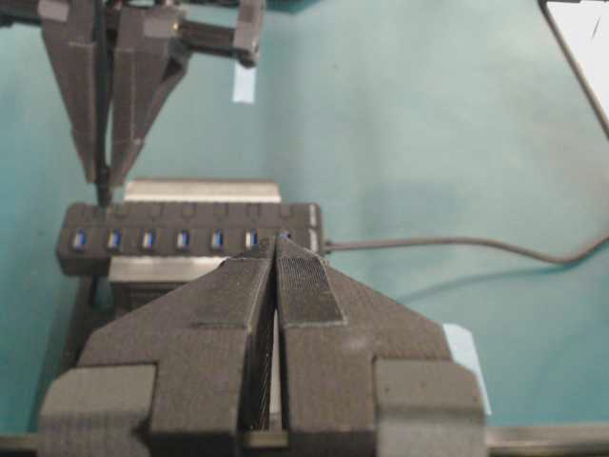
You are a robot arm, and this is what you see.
Comparing the hub at (191, 235) with the surface at (292, 194), the object at greater depth is the surface at (292, 194).
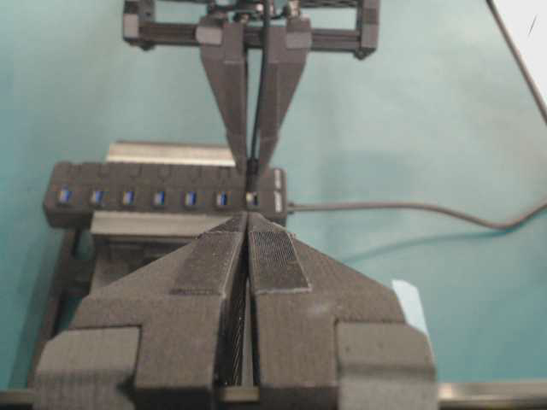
Comparing the hub at (163, 195) with the surface at (361, 152), the object at greater depth is the surface at (361, 152).
